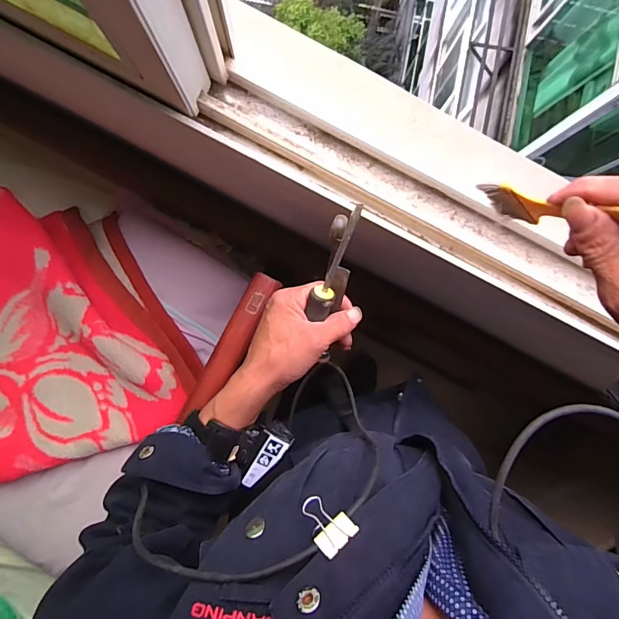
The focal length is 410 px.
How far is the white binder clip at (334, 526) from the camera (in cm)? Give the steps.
Edge pixels: (303, 501), (346, 544)
Real size ~ 3.9 cm
Size in the image = sqrt((346 - 303)**2 + (544 - 501)**2) = 61 px
Depth = focal length * real size / size in the image = 410 * 3.9 / 61 = 26.2 cm
